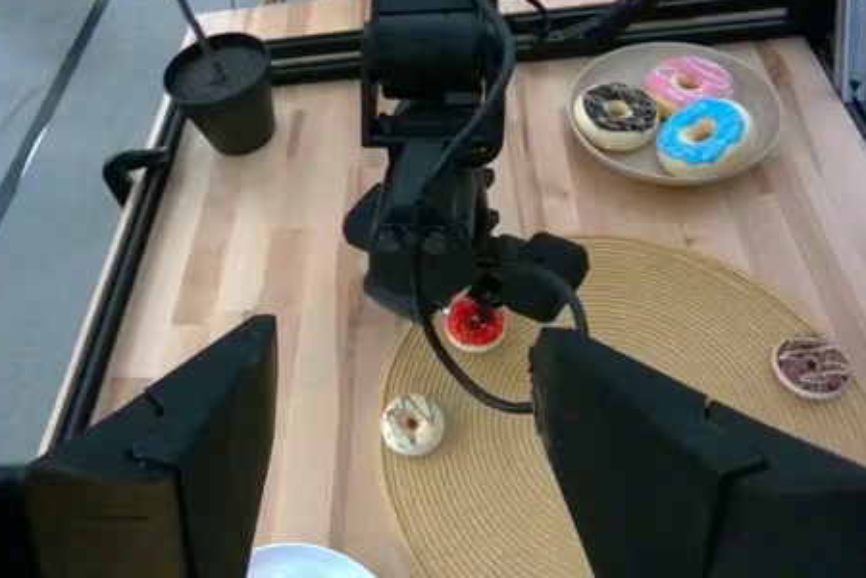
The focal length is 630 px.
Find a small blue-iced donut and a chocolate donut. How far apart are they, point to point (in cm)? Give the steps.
Small blue-iced donut: pixel (705, 137), depth ≈ 57.4 cm
Chocolate donut: pixel (614, 108), depth ≈ 62.5 cm
Difference across the image ≈ 7.3 cm
Depth difference = 62.5 − 57.4 = 5.1 cm
Straight-line distance = √(difference across the image² + depth difference²) = √(7.3² + 5.1²) = 8.9 cm
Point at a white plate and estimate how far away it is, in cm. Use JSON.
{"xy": [624, 66], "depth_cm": 66.4}
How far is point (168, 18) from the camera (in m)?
2.601
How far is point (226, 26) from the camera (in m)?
0.893
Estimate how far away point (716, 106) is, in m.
0.577
